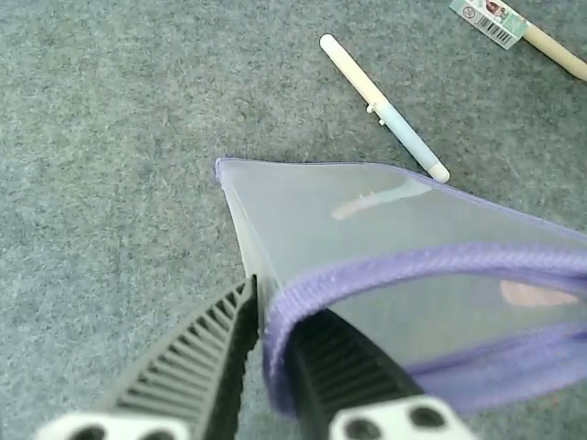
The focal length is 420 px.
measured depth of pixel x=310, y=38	10.6 in
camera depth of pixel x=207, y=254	10.0 in
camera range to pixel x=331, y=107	10.6 in
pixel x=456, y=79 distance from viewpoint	10.9 in
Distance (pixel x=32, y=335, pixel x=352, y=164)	8.4 in
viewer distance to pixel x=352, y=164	10.3 in
